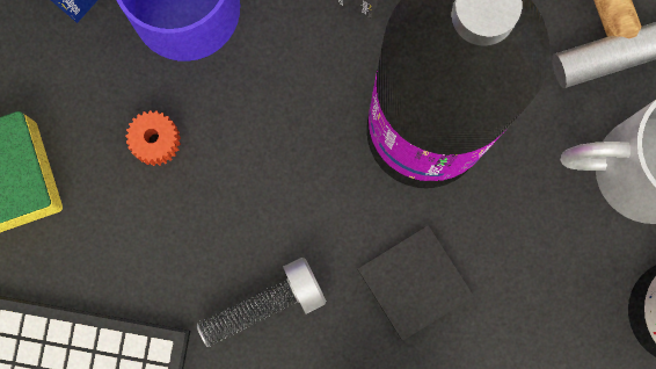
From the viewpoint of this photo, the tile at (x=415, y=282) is 76.3cm away.
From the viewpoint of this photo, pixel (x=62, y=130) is 78.5cm away.
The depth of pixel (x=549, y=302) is 76.8cm.
